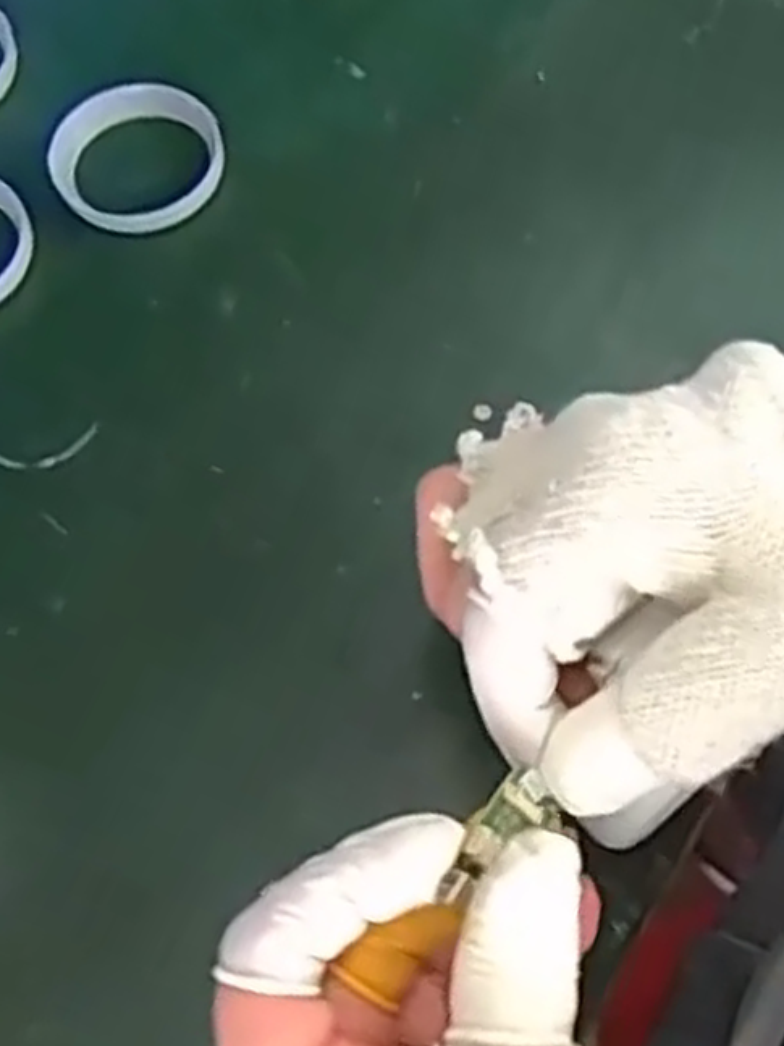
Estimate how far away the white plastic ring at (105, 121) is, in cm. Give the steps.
Edges: (46, 158), (225, 158)
Physical span ≈ 6.3 cm
Span in the image = 225 - 46 = 179 px
Focal length ≈ 1180 px
Depth = focal length × physical span / span in the image = 1180 × 6.3 / 179 = 41.5 cm
